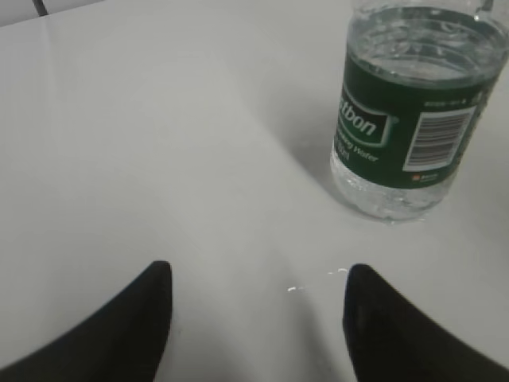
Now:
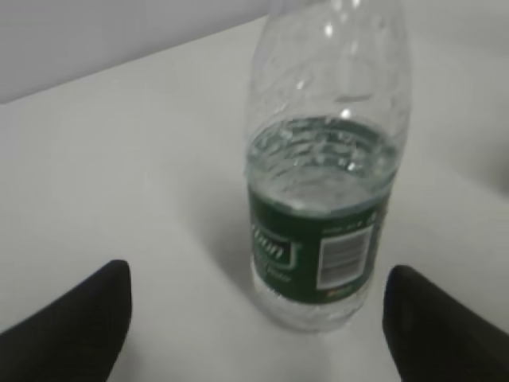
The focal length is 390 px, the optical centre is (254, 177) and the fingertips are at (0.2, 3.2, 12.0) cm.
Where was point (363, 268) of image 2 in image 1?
[452, 157]
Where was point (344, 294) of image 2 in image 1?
[429, 181]
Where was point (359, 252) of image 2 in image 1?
[455, 136]
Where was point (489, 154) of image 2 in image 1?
out of view
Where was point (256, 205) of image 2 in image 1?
[352, 80]
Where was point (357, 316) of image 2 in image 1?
[433, 211]
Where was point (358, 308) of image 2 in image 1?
[437, 202]
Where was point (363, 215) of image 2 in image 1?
[469, 92]
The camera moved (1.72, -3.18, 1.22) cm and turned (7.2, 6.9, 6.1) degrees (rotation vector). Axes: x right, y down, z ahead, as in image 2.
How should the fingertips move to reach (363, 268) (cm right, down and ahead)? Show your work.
Same point in image 1: (452, 157)
Lens distortion: small
With the camera's turn undone = (452, 157) rotated by (-7.2, -6.9, -6.1) degrees = (395, 188)
Shift in y = 188 - 268 = -80 px
Pixels from centre = 188 - 177 = 11 px
Depth = (focal length * move down - pixels from centre * move ahead) / shift = (390 * (-3.18) - 11 * 1.22) / (-80) = (-1240.2 - 13.42) / (-80) = -1253.62 / (-80) = 15.7 cm
Right of the camera = (x - centre x) * depth / focal length = (363 - 254) * 15.7 / 390 = 4.4 cm
Down from the camera = (y - centre y) * depth / focal length = (268 - 177) * 15.7 / 390 = 3.7 cm
Offset = (right, down, depth) - fingertips = (4.4, 3.7, 15.7) - (0.2, 3.2, 12.0) = (4.2, 0.5, 3.7) cm
If I closed now, would that point be between the fingertips? no
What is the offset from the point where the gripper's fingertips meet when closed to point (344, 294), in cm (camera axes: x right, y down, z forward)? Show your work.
Same point in image 1: (429, 181)
Lens distortion: small
With the camera's turn undone = (429, 181) rotated by (-7.2, -6.9, -6.1) degrees = (378, 213)
Shift in y = 213 - 294 = -81 px
Pixels from centre = 213 - 177 = 36 px
Depth = (focal length * move down - pixels from centre * move ahead) / shift = (390 * (-3.18) - 36 * 1.22) / (-81) = (-1240.2 - 43.92) / (-81) = -1284.12 / (-81) = 15.9 cm
Right of the camera = (x - centre x) * depth / focal length = (344 - 254) * 15.9 / 390 = 3.7 cm
Down from the camera = (y - centre y) * depth / focal length = (294 - 177) * 15.9 / 390 = 4.8 cm
Offset = (right, down, depth) - fingertips = (3.7, 4.8, 15.9) - (0.2, 3.2, 12.0) = (3.5, 1.6, 3.9) cm
If I closed now, would that point be between the fingertips? no
